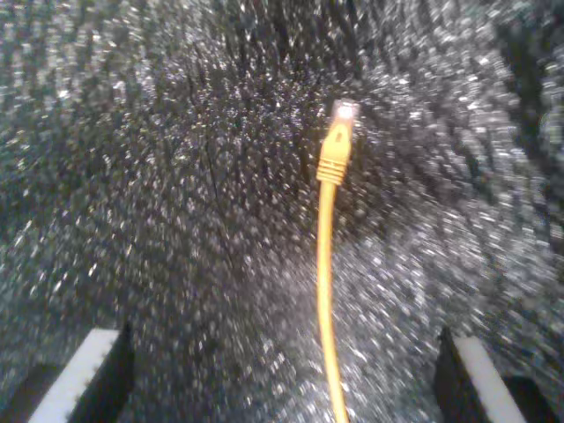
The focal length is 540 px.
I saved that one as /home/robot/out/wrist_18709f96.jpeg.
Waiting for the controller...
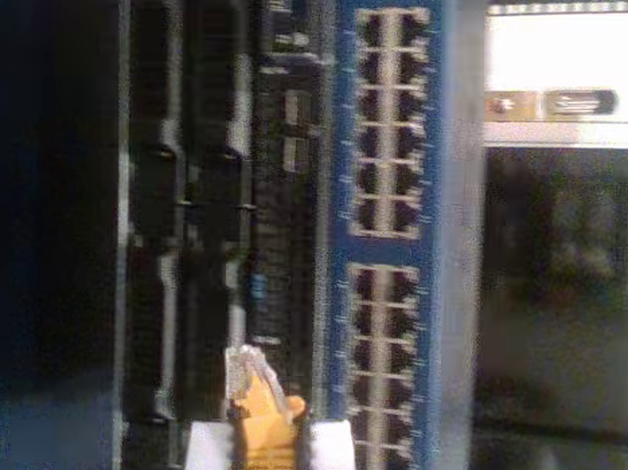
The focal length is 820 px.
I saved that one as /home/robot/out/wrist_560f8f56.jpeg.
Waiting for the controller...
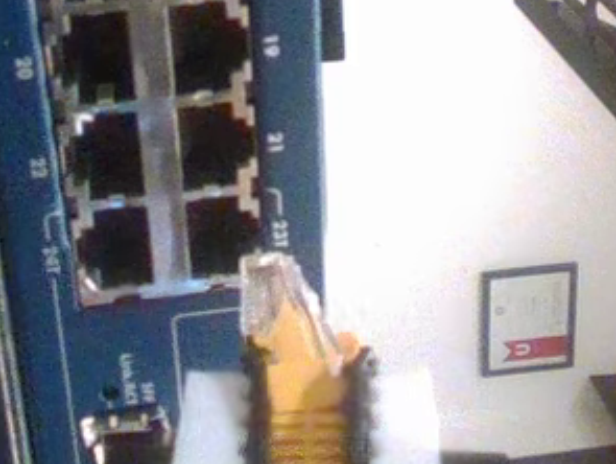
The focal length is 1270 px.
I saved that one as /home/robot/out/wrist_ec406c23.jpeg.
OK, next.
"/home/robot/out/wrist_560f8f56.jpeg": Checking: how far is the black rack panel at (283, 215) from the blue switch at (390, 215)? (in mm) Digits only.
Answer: 42
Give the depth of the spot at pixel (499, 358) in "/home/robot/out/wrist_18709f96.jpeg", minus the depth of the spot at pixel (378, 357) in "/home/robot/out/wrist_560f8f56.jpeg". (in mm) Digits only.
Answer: -63
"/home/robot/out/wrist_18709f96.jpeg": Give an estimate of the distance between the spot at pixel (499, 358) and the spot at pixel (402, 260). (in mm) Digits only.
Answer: 69
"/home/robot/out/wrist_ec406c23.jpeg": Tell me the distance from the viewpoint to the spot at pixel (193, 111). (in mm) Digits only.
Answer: 169
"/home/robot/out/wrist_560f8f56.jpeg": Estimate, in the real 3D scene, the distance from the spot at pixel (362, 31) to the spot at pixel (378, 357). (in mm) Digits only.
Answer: 129
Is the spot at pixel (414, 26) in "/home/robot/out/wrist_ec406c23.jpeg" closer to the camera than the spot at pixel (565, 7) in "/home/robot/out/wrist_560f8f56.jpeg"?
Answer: no
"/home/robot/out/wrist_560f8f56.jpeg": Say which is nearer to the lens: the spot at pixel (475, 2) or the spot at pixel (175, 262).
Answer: spot at pixel (175, 262)
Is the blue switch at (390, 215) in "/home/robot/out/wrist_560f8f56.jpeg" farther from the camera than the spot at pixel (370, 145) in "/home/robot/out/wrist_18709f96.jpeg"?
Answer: yes
